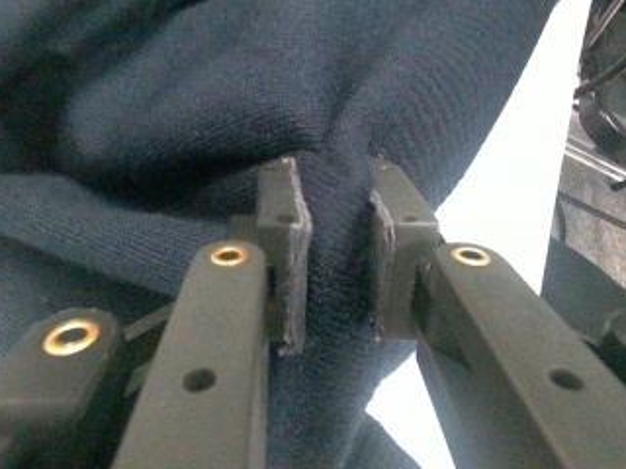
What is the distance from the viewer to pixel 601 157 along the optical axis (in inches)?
49.15

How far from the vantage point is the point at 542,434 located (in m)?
0.05

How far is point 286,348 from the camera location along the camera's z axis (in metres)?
0.10

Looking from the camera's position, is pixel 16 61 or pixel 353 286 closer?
pixel 353 286

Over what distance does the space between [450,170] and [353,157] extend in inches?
1.51

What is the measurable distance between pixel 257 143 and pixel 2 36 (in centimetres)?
8.7

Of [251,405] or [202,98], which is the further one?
[202,98]

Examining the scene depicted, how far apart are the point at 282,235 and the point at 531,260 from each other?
179mm

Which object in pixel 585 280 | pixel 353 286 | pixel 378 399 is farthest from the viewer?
pixel 585 280

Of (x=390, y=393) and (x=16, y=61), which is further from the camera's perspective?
(x=390, y=393)

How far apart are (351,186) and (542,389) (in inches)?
2.53

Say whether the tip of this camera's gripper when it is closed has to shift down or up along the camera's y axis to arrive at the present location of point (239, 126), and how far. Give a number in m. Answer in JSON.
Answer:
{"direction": "up", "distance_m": 0.026}

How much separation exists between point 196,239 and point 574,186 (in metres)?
1.34

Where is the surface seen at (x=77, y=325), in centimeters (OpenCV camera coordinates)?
(-3.7, 1.4, 6.5)

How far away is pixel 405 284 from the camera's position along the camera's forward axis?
0.09 m

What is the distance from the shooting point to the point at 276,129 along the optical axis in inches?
4.66

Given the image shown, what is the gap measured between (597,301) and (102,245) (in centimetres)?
38.2

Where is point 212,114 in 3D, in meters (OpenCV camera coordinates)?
(-0.029, -0.035, 0.122)

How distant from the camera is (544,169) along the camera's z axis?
255mm

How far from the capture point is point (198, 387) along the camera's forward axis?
5.7 cm

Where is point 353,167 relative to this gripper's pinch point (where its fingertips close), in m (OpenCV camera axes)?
(0.010, -0.013, 0.004)

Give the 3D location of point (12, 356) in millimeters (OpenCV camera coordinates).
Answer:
(-43, 17, 58)

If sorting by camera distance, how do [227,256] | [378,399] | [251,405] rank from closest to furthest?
[251,405], [227,256], [378,399]

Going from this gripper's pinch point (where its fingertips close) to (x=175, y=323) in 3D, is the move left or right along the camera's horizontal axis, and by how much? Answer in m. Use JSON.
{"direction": "left", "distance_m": 0.022}

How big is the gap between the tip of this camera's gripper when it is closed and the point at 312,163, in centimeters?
1.7

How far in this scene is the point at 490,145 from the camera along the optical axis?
10.02 inches

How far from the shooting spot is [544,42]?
31.8cm
